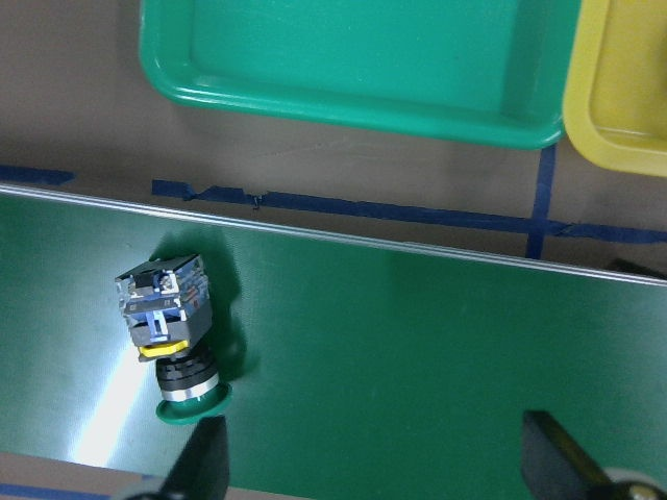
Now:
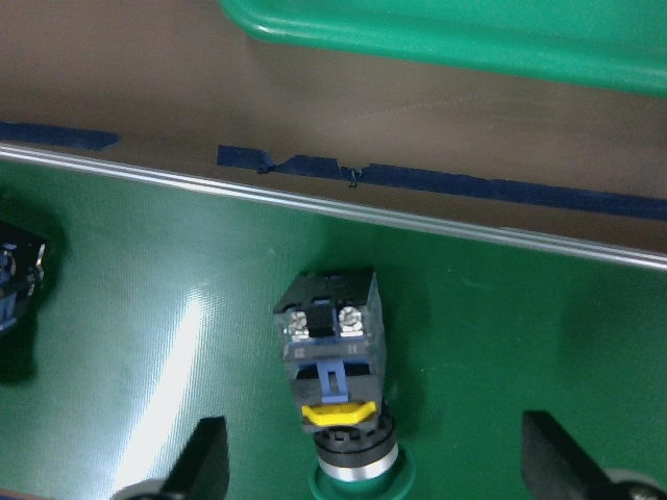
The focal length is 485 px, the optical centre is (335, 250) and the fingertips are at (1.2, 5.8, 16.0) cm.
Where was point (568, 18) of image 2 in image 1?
[401, 88]
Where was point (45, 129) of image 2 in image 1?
[15, 169]
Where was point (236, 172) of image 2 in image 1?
[166, 200]
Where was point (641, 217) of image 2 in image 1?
[466, 226]
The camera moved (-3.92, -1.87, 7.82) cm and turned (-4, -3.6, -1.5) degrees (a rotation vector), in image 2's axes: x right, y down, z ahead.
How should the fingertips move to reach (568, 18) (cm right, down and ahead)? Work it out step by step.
Match in image 1: (401, 88)
Lens distortion: small
Without the rotation = (401, 88) rotated by (4, 3.6, 1.5) degrees = (439, 50)
Parallax in x = 439 − 568 = -129 px
Pixels from centre = 439 − 335 = 104 px
Depth = (focal length × move right − pixels from centre × move ahead) / parallax = (485 × (-3.92) − 104 × 7.82) / (-129) = (-1901.2 − 813.28) / (-129) = -2714.48 / (-129) = 21.0 cm
Right of the camera = (x − centre x) × depth / focal length = (568 − 335) × 21.0 / 485 = 10.1 cm
Down from the camera = (y − centre y) × depth / focal length = (18 − 250) × 21.0 / 485 = -10.0 cm
Offset = (right, down, depth) − fingertips = (10.1, -10.0, 21.0) − (1.2, 5.8, 16.0) = (8.9, -15.8, 5.0) cm
If I closed now, would that point be between the fingertips? no
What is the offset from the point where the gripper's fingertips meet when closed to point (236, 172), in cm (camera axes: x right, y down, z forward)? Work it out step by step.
Match in image 1: (166, 200)
Lens distortion: small
Without the rotation = (166, 200) rotated by (4, 3.6, 1.5) degrees = (200, 163)
Parallax in x = 200 − 236 = -36 px
Pixels from centre = 200 − 335 = -135 px
Depth = (focal length × move right − pixels from centre × move ahead) / parallax = (485 × (-3.92) − (-135) × 7.82) / (-36) = (-1901.2 − (-1055.7)) / (-36) = -845.5 / (-36) = 23.5 cm
Right of the camera = (x − centre x) × depth / focal length = (236 − 335) × 23.5 / 485 = -4.8 cm
Down from the camera = (y − centre y) × depth / focal length = (172 − 250) × 23.5 / 485 = -3.8 cm
Offset = (right, down, depth) − fingertips = (-4.8, -3.8, 23.5) − (1.2, 5.8, 16.0) = (-6.0, -9.6, 7.5) cm
If I closed now, would that point be between the fingertips? no
